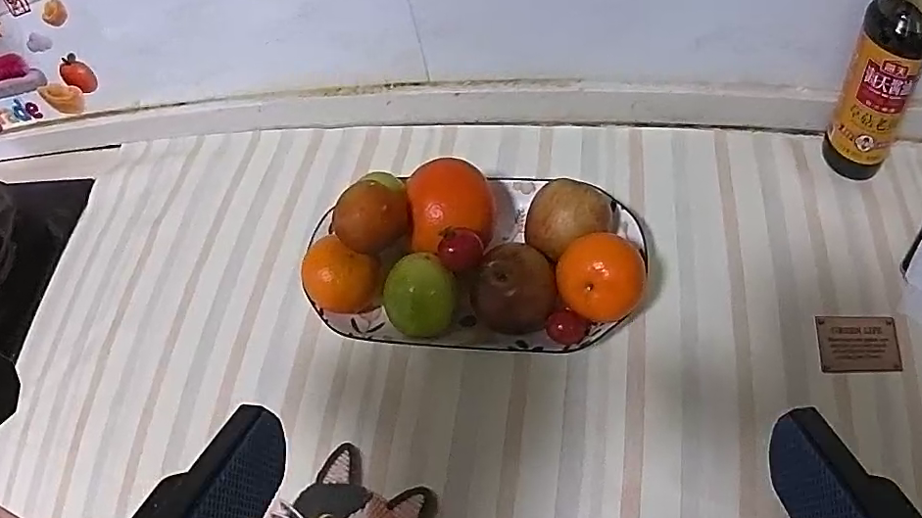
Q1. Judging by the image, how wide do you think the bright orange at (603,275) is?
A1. Roughly 2.5 inches.

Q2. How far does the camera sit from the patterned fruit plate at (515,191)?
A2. Roughly 20.4 inches.

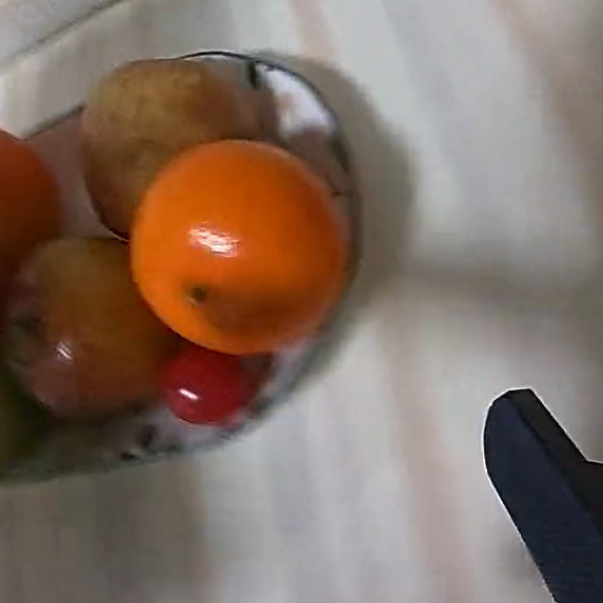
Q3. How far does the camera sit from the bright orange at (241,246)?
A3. Roughly 6.5 inches.

